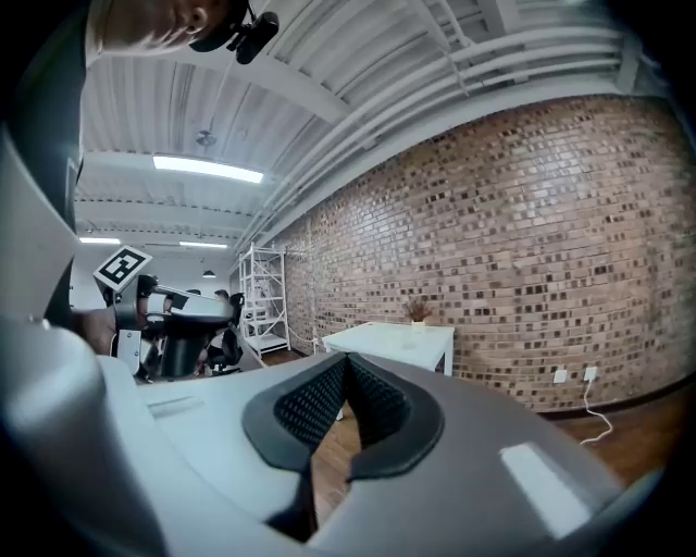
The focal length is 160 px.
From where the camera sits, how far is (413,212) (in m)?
1.302

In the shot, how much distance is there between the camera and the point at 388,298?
1.471 meters

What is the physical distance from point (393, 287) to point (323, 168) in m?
1.603

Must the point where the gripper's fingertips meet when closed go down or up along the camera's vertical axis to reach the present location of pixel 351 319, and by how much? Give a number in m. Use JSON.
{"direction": "down", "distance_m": 0.436}

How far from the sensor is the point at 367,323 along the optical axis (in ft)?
5.076

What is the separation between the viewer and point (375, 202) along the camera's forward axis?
1.571 meters

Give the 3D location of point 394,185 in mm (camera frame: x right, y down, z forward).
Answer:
(429, -852, 1425)

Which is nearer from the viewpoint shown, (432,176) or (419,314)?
(419,314)

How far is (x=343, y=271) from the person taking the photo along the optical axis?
187.7 centimetres

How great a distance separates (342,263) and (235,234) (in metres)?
4.245

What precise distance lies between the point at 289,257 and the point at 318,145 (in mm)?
1857

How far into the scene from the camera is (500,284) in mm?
862

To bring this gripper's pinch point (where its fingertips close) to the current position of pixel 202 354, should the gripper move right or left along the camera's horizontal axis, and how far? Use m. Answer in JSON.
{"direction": "left", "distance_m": 0.186}

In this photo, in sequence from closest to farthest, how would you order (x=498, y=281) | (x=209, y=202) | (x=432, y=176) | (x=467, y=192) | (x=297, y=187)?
(x=498, y=281)
(x=467, y=192)
(x=432, y=176)
(x=297, y=187)
(x=209, y=202)

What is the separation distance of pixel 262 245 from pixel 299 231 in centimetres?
191.5

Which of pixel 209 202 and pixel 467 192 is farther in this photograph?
pixel 209 202

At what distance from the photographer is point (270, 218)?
290.1cm

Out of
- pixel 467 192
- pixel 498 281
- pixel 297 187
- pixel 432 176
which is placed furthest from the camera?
pixel 297 187

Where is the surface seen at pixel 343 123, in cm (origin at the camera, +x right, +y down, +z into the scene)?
(-5.4, -136.6, 117.2)

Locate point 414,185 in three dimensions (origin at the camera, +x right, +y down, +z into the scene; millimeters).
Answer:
(576, -785, 1283)

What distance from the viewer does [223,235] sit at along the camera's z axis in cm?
423.1

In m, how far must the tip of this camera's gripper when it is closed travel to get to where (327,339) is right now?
1.151

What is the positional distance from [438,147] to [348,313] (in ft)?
6.099

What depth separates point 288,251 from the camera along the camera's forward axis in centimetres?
282.7

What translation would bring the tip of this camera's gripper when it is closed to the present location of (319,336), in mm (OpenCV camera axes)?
(-407, 801, 2072)

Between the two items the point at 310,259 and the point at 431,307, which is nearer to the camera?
the point at 431,307

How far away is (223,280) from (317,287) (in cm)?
462.2
